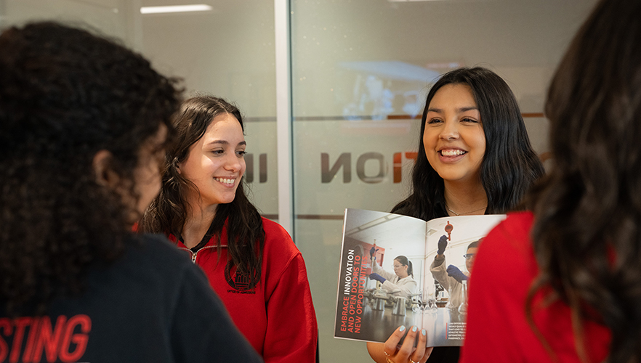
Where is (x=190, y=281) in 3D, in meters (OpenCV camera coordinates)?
(-0.18, 0.14, 0.69)

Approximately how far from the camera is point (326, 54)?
2711 millimetres

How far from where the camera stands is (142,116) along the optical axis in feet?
2.24

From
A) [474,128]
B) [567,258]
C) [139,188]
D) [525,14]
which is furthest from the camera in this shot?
[525,14]

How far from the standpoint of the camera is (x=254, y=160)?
2785 mm

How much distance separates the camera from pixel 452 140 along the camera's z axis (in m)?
1.52

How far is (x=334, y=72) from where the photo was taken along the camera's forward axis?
2713 millimetres

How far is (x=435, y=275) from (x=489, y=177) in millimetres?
418

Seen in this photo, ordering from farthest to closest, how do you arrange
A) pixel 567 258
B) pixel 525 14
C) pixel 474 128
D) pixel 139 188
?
pixel 525 14 → pixel 474 128 → pixel 139 188 → pixel 567 258

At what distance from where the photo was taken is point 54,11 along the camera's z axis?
3018 millimetres

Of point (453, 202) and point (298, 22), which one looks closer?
point (453, 202)

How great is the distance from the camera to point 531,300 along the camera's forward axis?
559 mm

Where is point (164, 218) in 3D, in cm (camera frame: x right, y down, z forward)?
(-56, 14, 176)

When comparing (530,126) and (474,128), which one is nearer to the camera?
(474,128)

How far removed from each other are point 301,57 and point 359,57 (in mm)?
324

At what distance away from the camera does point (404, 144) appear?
265cm

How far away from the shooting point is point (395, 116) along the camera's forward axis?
8.70ft

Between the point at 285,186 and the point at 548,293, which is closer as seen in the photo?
the point at 548,293

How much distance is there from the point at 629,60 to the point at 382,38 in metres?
2.22

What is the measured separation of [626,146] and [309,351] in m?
1.34

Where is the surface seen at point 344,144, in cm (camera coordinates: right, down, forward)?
(13, -21, 272)

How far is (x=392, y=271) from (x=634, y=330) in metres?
0.81

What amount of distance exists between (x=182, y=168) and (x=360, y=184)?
1.18 metres
